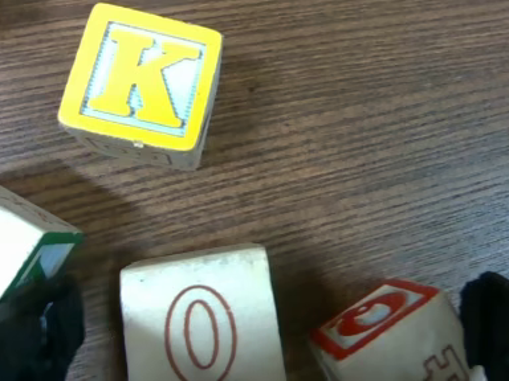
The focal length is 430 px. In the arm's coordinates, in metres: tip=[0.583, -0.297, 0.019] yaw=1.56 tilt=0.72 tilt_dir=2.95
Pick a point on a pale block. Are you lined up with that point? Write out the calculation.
Pale block: at (200, 322)
Spot straight below the gripper: (275, 295)
Error right in the image ~ -0.016 m
Error up in the image ~ -0.005 m
Image right, in the arm's axes = (cos(yaw), sin(yaw)) = (cos(1.56), sin(1.56)) = (0.011, 1.000)
Image up, in the arm's axes = (-sin(yaw), cos(yaw)) = (-1.000, 0.011)
Move = error right * image right + error up * image up = -0.016 * (0.011, 1.000) + (-0.005) * (-1.000, 0.011) = (0.005, -0.016) m
Target = tip + move = (0.583, -0.297) + (0.005, -0.016) = (0.588, -0.313) m
Length of the move = sqrt(0.005**2 + (-0.016)**2) = 0.017 m
Lined up (within 0.02 m)? 0.017 < 0.02, so yes
